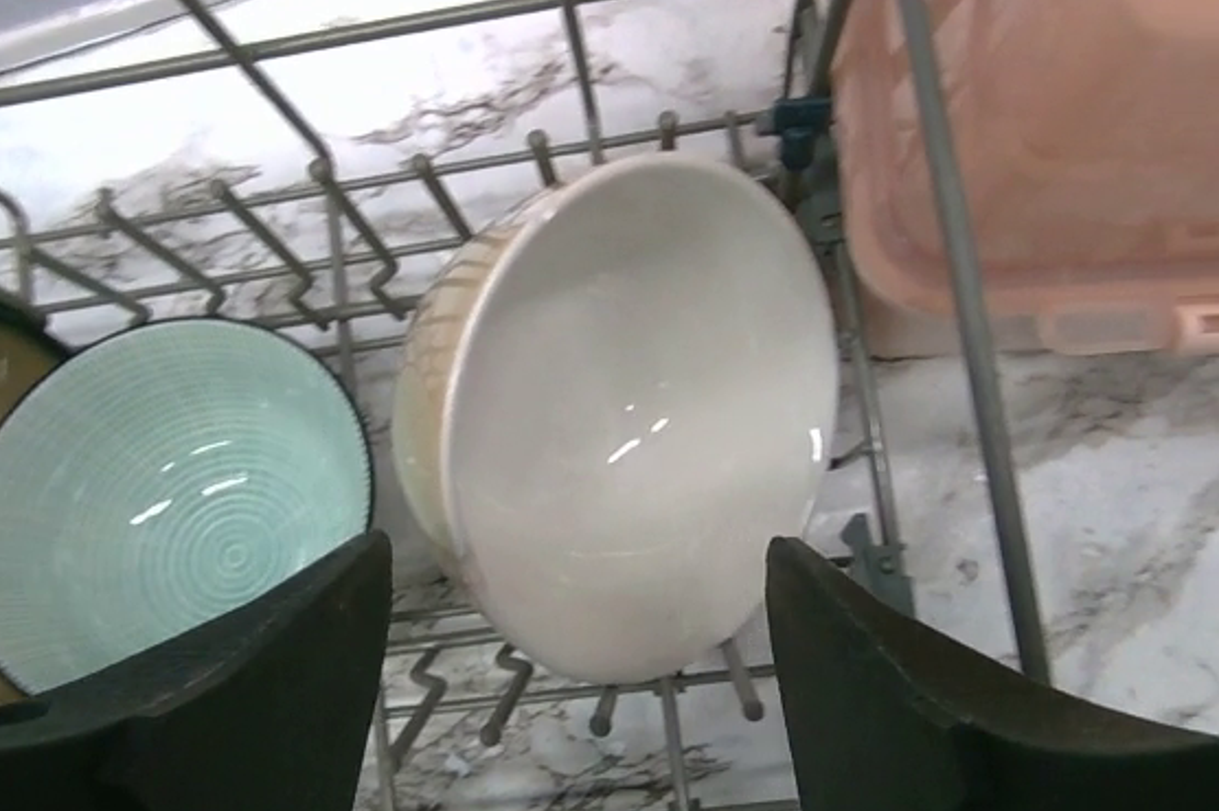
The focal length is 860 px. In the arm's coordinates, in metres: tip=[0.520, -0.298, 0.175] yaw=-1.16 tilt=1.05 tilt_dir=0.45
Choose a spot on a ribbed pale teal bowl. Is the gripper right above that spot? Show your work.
Ribbed pale teal bowl: pixel (183, 467)
Spot straight below the gripper: (610, 569)
Error right in the picture ≈ -0.138 m
Error up in the picture ≈ 0.033 m
Picture right, in the arm's axes = (cos(yaw), sin(yaw)) = (cos(-1.16), sin(-1.16)) = (0.399, -0.917)
Picture up, in the arm's axes = (-sin(yaw), cos(yaw)) = (0.917, 0.399)
Move = error right * picture right + error up * picture up = -0.138 * (0.399, -0.917) + 0.033 * (0.917, 0.399) = (-0.025, 0.140) m
Goal = tip + move = (0.520, -0.298) + (-0.025, 0.140) = (0.495, -0.158) m
Distance to move = sqrt((-0.025)^2 + 0.140^2) = 0.142 m
Lined up (within 0.02 m)? 0.142 >= 0.02, so no
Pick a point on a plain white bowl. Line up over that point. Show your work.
Plain white bowl: pixel (625, 371)
Spot straight below the gripper: (610, 569)
Error right in the picture ≈ 0.004 m
Error up in the picture ≈ 0.050 m
Picture right, in the arm's axes = (cos(yaw), sin(yaw)) = (cos(-1.16), sin(-1.16)) = (0.399, -0.917)
Picture up, in the arm's axes = (-sin(yaw), cos(yaw)) = (0.917, 0.399)
Move = error right * picture right + error up * picture up = 0.004 * (0.399, -0.917) + 0.050 * (0.917, 0.399) = (0.047, 0.016) m
Goal = tip + move = (0.520, -0.298) + (0.047, 0.016) = (0.567, -0.282) m
Distance to move = sqrt(0.047^2 + 0.016^2) = 0.050 m
Lined up to begin with (within 0.02 m)? 0.050 >= 0.02, so no
